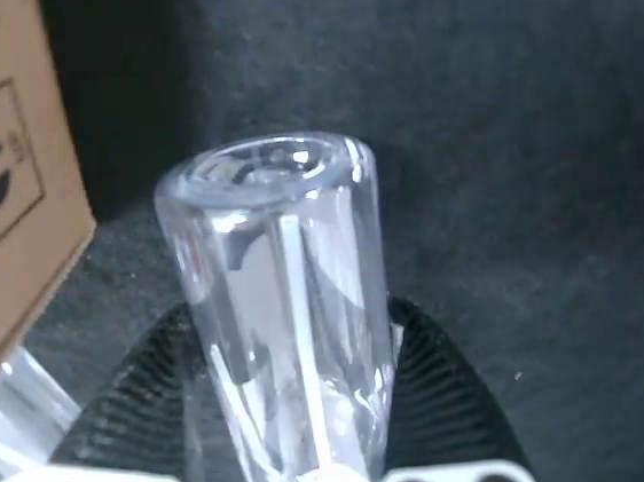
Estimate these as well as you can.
the spot at pixel 188,42 camera distance (millimetres):
101
the spot at pixel 541,324 depth estimate (millimetres):
137
viewer distance to the spot at pixel 637,269 (millimetres):
125
camera range to the spot at pixel 291,83 (millimetres):
105
